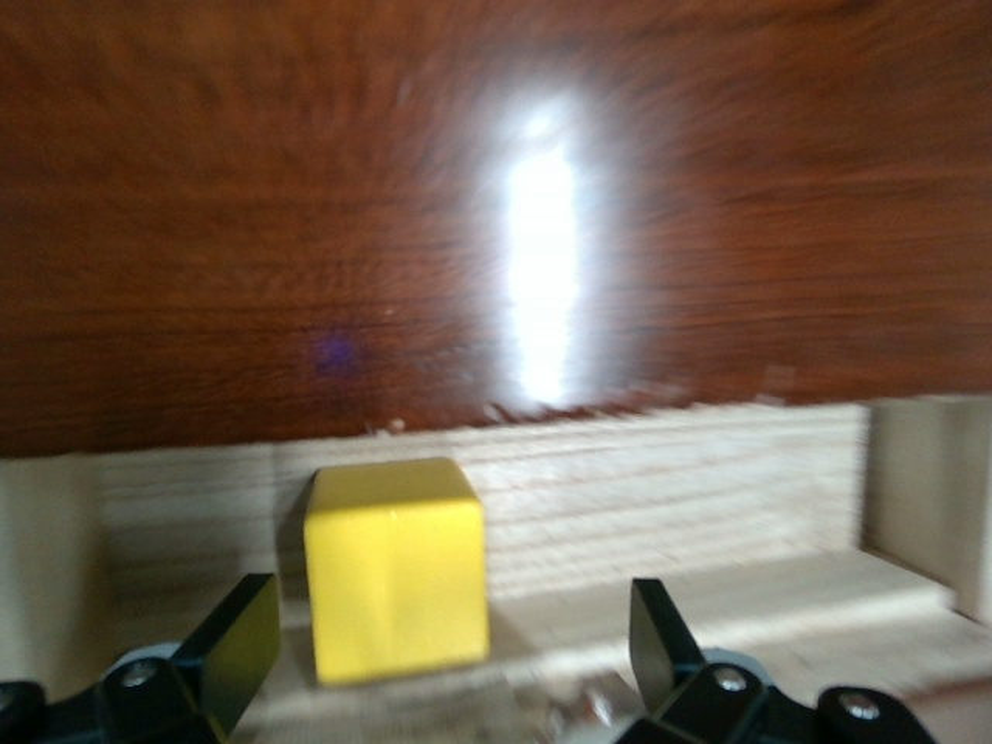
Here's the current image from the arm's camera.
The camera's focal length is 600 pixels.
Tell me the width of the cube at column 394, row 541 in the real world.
approx. 4.6 cm

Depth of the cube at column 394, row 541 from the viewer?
approx. 15.8 cm

